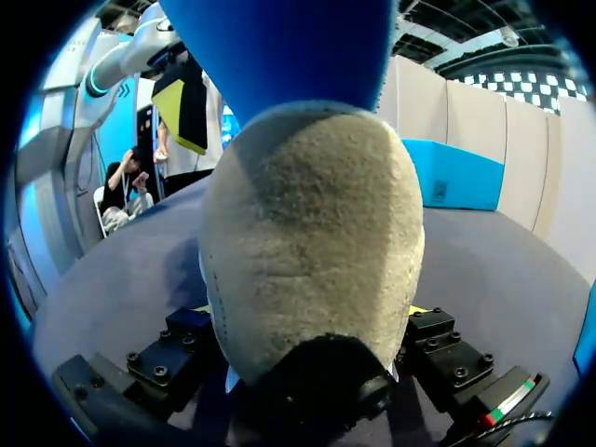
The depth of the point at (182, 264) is 181 mm.
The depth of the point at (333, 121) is 47 mm.
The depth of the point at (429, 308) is 129 mm.
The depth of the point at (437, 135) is 1637 mm.
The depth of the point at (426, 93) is 1408 mm.
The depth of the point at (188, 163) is 855 mm.
